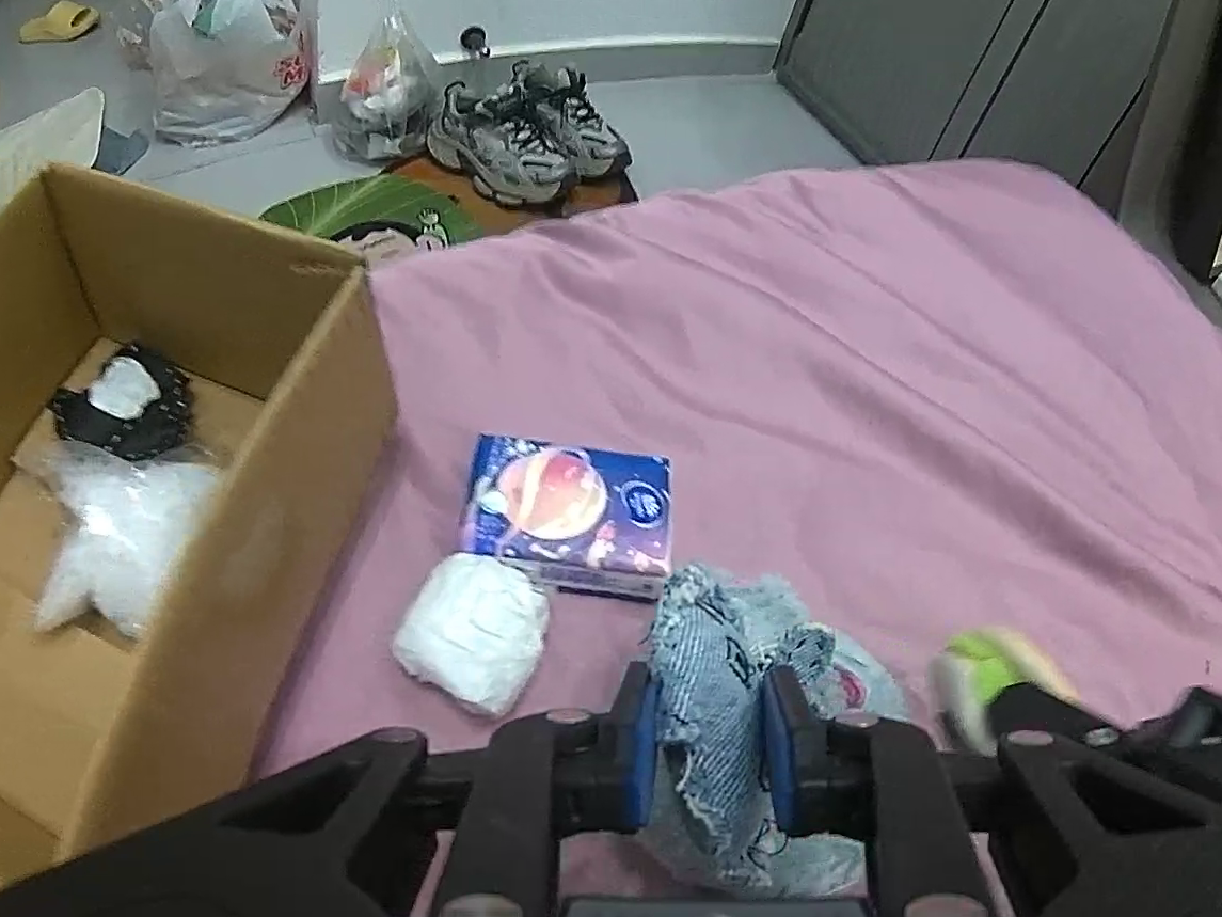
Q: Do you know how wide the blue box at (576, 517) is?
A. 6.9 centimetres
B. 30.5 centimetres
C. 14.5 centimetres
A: A
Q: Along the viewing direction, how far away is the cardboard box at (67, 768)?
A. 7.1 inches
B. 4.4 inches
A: A
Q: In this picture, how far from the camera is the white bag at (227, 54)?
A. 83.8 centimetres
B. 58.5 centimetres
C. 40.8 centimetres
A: A
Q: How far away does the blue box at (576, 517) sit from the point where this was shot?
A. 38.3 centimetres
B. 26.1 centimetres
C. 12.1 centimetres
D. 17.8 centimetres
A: B
